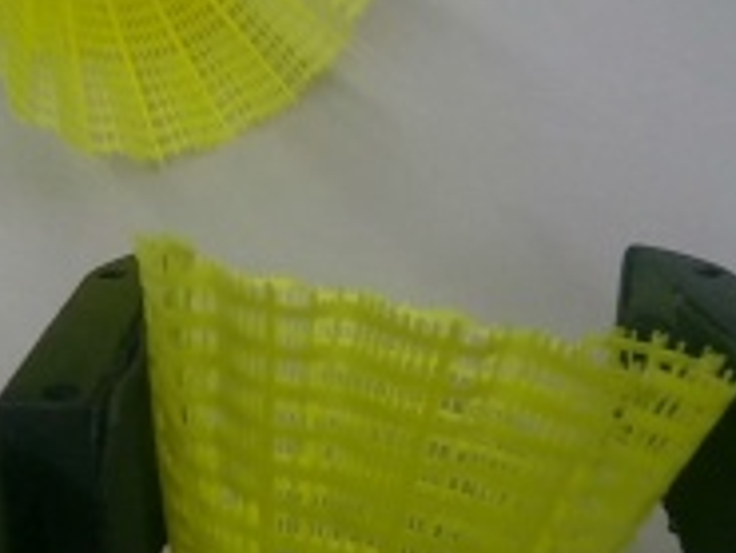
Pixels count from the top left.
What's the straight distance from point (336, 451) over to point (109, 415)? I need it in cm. 1.9 cm
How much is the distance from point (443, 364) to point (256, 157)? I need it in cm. 8.3 cm
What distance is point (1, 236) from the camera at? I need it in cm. 13.7 cm
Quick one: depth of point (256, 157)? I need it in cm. 14.5 cm
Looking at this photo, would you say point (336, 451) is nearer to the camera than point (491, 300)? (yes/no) Yes
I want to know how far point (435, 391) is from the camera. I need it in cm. 7.2 cm
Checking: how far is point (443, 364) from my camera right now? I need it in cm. 7.1 cm
